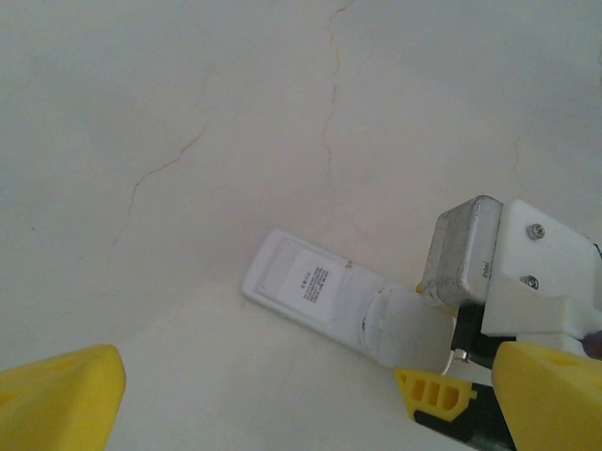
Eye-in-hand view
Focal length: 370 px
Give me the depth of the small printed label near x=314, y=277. Approximately 25.8 cm.
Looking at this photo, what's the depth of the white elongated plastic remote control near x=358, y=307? Depth: 25.0 cm.
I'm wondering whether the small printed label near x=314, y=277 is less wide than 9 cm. yes
